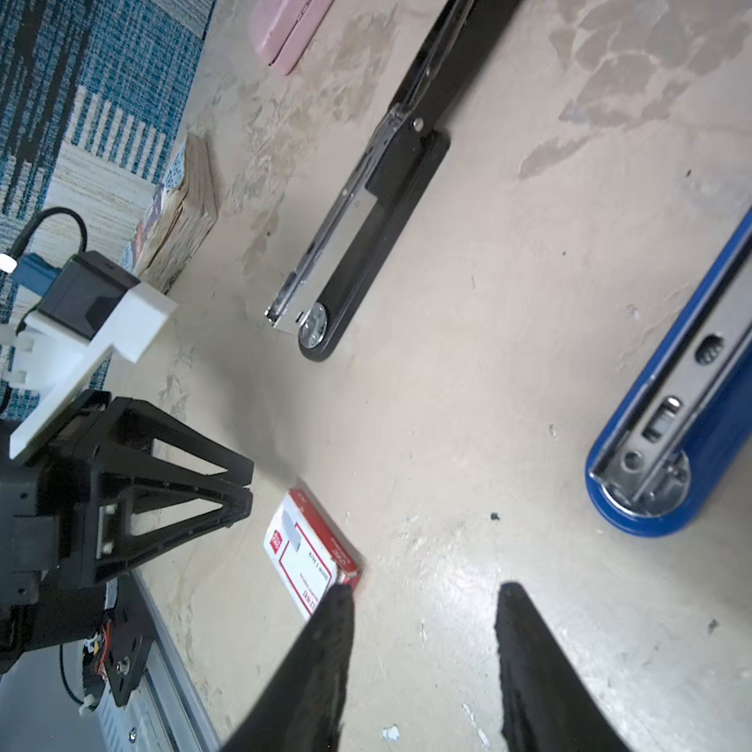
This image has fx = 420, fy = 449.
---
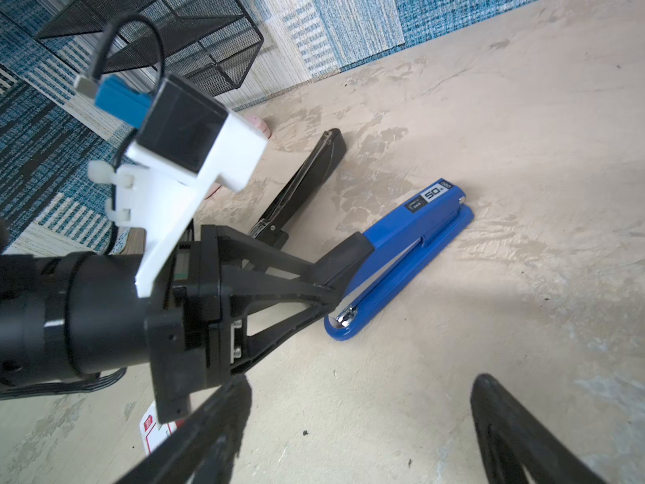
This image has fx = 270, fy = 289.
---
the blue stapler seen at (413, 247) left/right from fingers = Right 2 in.
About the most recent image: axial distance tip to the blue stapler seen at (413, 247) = 5 in.
